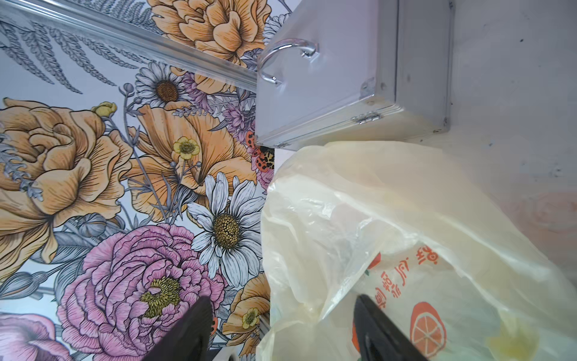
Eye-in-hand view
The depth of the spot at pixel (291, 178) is 11.7 inches.
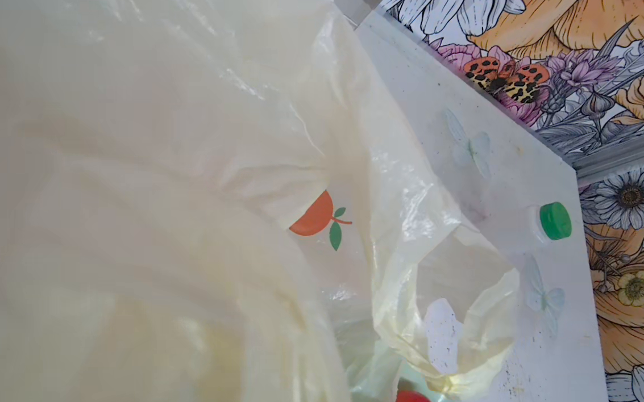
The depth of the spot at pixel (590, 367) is 24.3 inches.
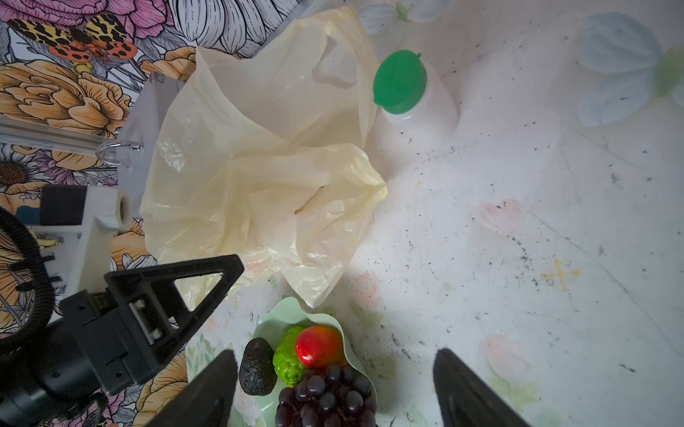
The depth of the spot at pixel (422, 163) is 11.0 inches.
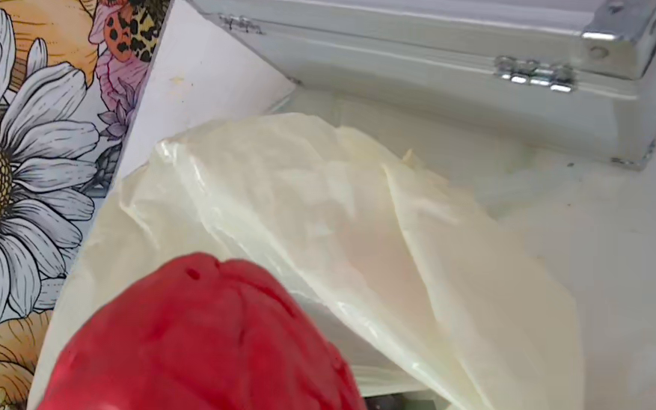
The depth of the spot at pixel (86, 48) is 21.7 inches.
